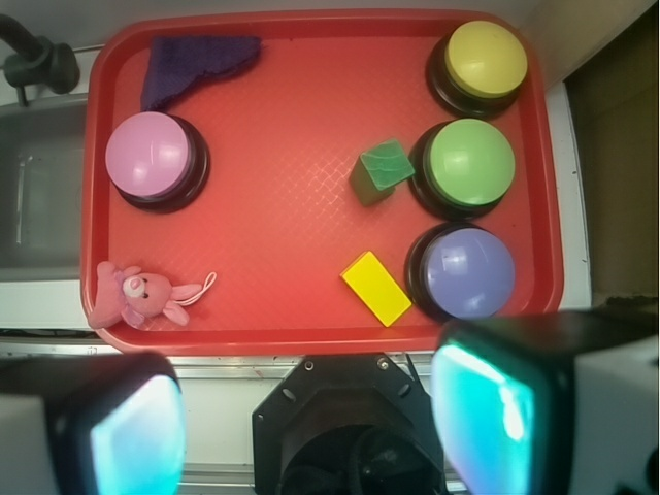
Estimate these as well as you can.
> I'd like the distance from the camera to the surface at 127,204. No need to be exact.
29 centimeters
> Is the camera more than 20 centimeters away from the surface at 345,42? True or false?
true
> The surface at 75,41 further away than the surface at 635,83? True or false?
true
> distance from the surface at 635,83 to the surface at 75,41? No need to be exact.
51 centimeters
> Work out how far the surface at 268,306 is from the surface at 447,94. No need to be exact.
24 centimeters
